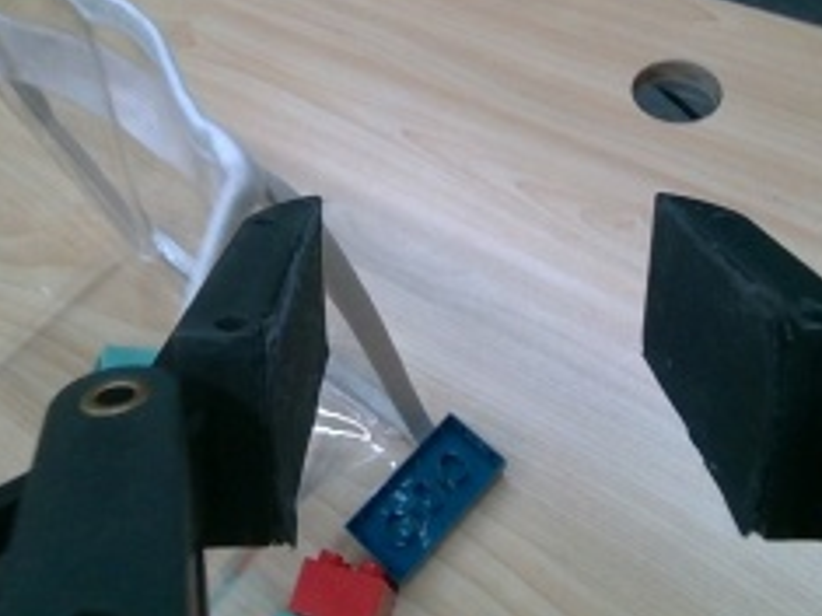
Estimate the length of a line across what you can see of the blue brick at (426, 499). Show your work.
True size ≈ 3.2 cm
Edge pixels: (397, 474), (457, 527)
Size in pixels = √((457 − 397)² + (527 − 474)²) = 80 px
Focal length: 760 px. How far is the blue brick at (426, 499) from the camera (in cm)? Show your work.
Distance = focal length × true size / size in pixels = 760 × 3.2 / 80 = 30.4 cm
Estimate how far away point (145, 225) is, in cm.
41.6
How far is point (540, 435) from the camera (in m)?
0.33
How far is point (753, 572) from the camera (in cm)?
28.6
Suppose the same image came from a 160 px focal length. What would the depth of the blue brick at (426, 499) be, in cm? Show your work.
Distance = focal length × true size / size in pixels = 160 × 3.2 / 80 = 6.4 cm
